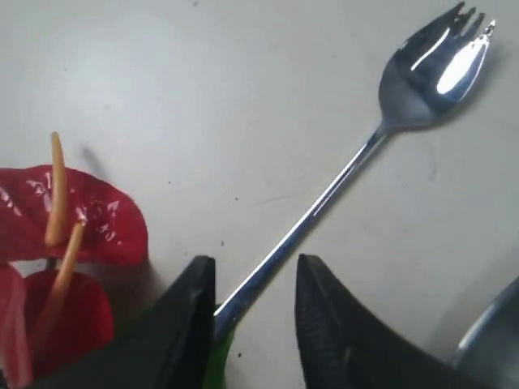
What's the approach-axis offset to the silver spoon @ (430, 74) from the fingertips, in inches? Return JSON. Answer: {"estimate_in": 3.5}
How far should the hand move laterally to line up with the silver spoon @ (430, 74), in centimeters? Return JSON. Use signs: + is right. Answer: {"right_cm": 8.1}
